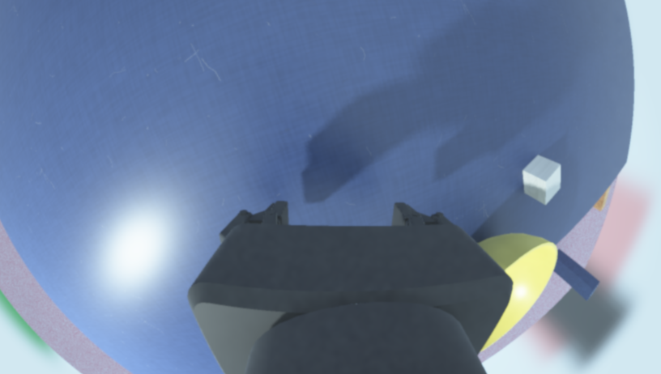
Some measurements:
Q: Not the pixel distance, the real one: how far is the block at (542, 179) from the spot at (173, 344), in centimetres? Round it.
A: Best guess: 45 centimetres.
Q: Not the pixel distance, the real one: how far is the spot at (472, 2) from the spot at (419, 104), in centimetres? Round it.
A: Best guess: 11 centimetres.
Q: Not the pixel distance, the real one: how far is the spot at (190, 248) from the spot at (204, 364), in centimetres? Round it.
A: Best guess: 21 centimetres.
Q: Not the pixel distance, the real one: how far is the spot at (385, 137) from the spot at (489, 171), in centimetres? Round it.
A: Best guess: 12 centimetres.
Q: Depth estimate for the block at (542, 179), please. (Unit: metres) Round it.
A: Maybe 0.18 metres.
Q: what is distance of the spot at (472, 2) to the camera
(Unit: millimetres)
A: Looks like 129 millimetres.
